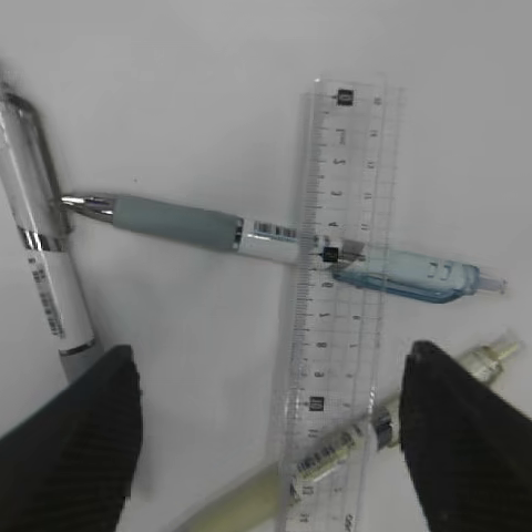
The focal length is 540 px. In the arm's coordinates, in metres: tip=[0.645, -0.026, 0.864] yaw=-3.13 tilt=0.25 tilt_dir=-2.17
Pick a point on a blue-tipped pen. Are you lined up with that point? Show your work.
Blue-tipped pen: pixel (284, 236)
Spot straight below the gripper: (238, 277)
Gap right in the picture ≈ 0.014 m
Gap up in the picture ≈ 0.015 m
Picture right, in the arm's axes = (cos(yaw), sin(yaw)) = (cos(-3.13), sin(-3.13)) = (-1.000, -0.012)
Picture up, in the arm's axes = (-sin(yaw), cos(yaw)) = (0.012, -1.000)
Move = gap right × picture right + gap up × picture up = 0.014 × (-1.000, -0.012) + 0.015 × (0.012, -1.000) = (-0.014, -0.015) m
Goal = tip + move = (0.645, -0.026) + (-0.014, -0.015) = (0.631, -0.041) m
Distance to move = √((-0.014)² + (-0.015)²) = 0.021 m
Lined up (within 0.02 m)? 0.021 ≥ 0.02, so no
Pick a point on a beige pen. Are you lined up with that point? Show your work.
Beige pen: pixel (339, 449)
Spot straight below the gripper: (238, 277)
Gap right in the picture ≈ 0.031 m
Gap up in the picture ≈ -0.058 m
Picture right, in the arm's axes = (cos(yaw), sin(yaw)) = (cos(-3.13), sin(-3.13)) = (-1.000, -0.012)
Picture up, in the arm's axes = (-sin(yaw), cos(yaw)) = (0.012, -1.000)
Move = gap right × picture right + gap up × picture up = 0.031 × (-1.000, -0.012) + (-0.058) × (0.012, -1.000) = (-0.032, 0.058) m
Goal = tip + move = (0.645, -0.026) + (-0.032, 0.058) = (0.613, 0.032) m
Distance to move = √((-0.032)² + 0.058²) = 0.066 m
Lined up (within 0.02 m)? 0.066 ≥ 0.02, so no
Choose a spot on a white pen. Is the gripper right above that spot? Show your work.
White pen: pixel (40, 277)
Spot straight below the gripper: (238, 277)
Gap right in the picture ≈ -0.062 m
Gap up in the picture ≈ 0.005 m
Picture right, in the arm's axes = (cos(yaw), sin(yaw)) = (cos(-3.13), sin(-3.13)) = (-1.000, -0.012)
Picture up, in the arm's axes = (-sin(yaw), cos(yaw)) = (0.012, -1.000)
Move = gap right × picture right + gap up × picture up = -0.062 × (-1.000, -0.012) + 0.005 × (0.012, -1.000) = (0.062, -0.004) m
Goal = tip + move = (0.645, -0.026) + (0.062, -0.004) = (0.707, -0.030) m
Distance to move = √(0.062² + (-0.004)²) = 0.062 m
Lined up (within 0.02 m)? 0.062 ≥ 0.02, so no
